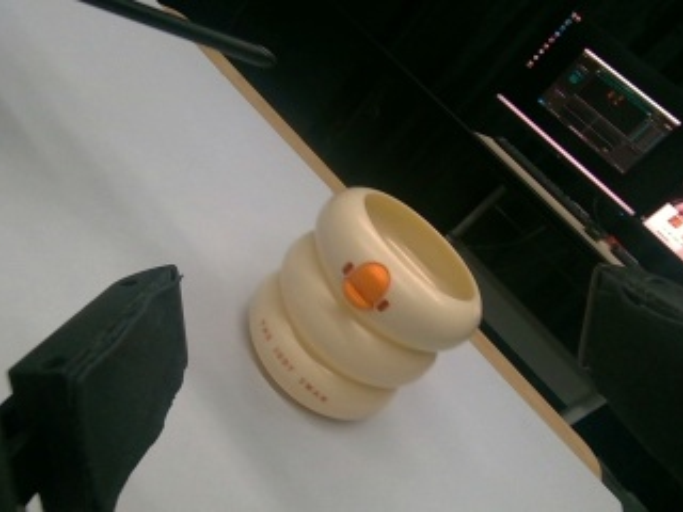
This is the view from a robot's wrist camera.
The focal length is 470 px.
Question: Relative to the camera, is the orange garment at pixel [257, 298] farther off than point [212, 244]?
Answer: orange garment not visible

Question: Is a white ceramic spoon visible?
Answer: no

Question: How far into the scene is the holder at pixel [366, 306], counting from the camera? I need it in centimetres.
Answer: 20.5 cm

